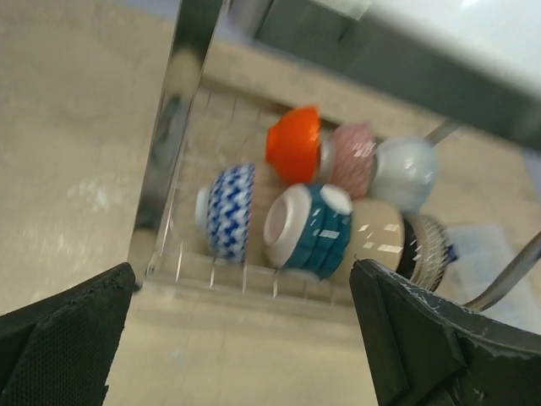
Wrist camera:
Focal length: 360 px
Input: to reach the bowl near <223, 205> do the jaws go right? Yes or no?
Output: No.
Input: How far to go forward till I'm level with the bowl near <223, 205>, in inches?
Output: Roughly 6.2 inches.
